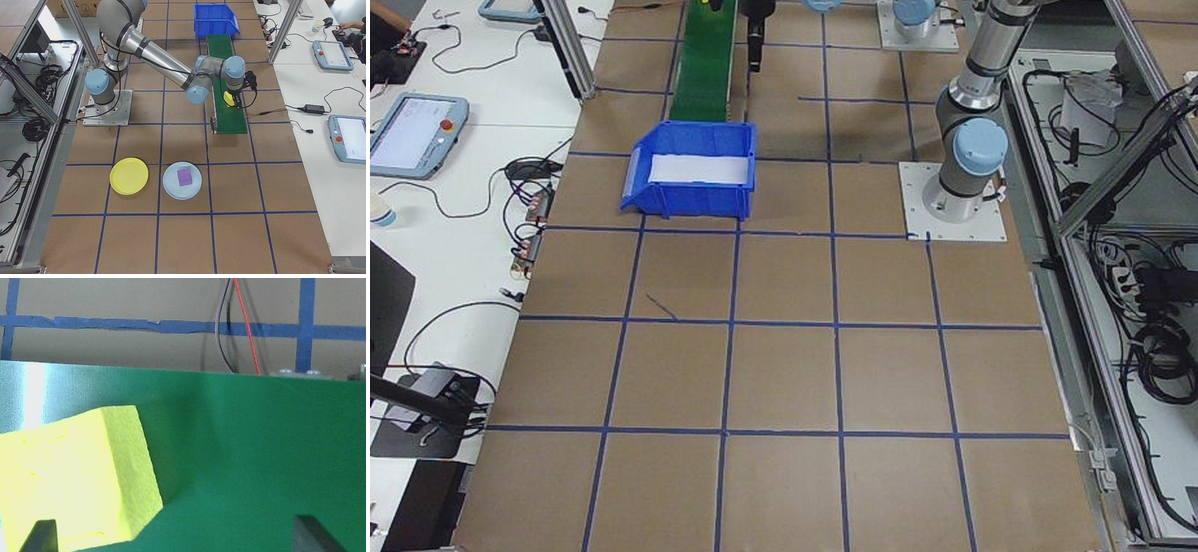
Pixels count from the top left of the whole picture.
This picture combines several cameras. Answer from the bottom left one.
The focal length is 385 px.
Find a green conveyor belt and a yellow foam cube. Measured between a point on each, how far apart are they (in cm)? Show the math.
Green conveyor belt: pixel (275, 454), depth ≈ 20.3 cm
Yellow foam cube: pixel (75, 480), depth ≈ 16.9 cm
Gap in the image plane ≈ 10.0 cm
Depth gap = 20.3 − 16.9 = 3.4 cm
Total distance = √(gap in the image plane² + depth gap²) = √(10.0² + 3.4²) = 10.6 cm
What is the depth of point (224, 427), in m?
0.210
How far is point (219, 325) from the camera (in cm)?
29.0
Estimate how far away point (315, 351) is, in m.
0.272
